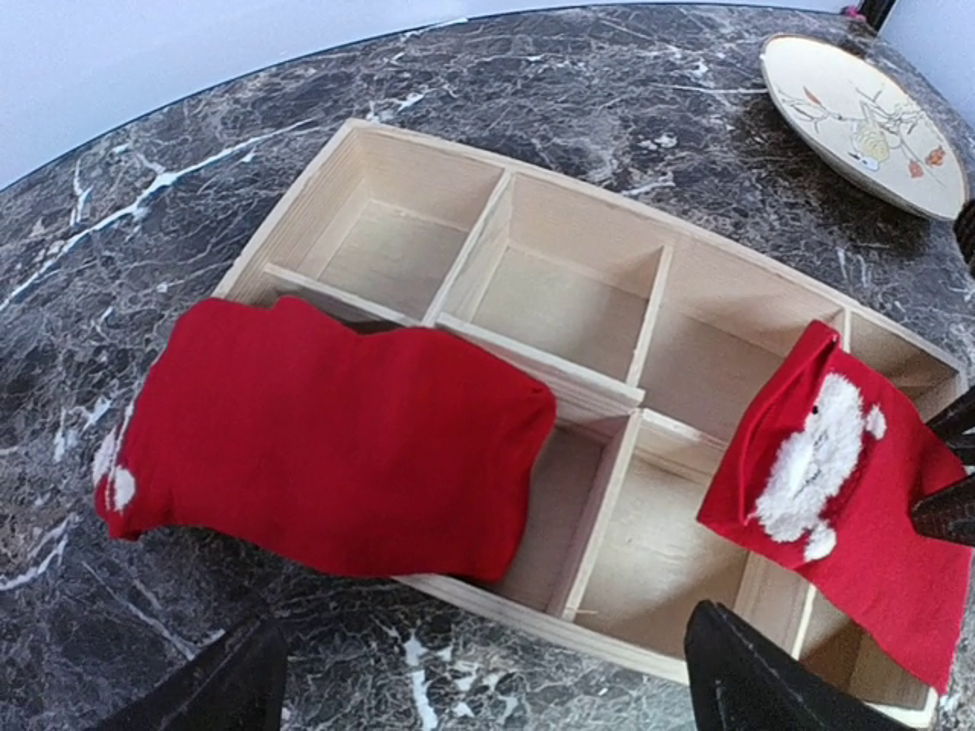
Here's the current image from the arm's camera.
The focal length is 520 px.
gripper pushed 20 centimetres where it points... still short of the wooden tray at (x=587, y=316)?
No
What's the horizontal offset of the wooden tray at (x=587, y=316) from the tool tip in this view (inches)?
1.9 right
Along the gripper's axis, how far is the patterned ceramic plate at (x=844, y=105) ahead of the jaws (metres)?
0.303
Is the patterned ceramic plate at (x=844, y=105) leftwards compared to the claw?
No
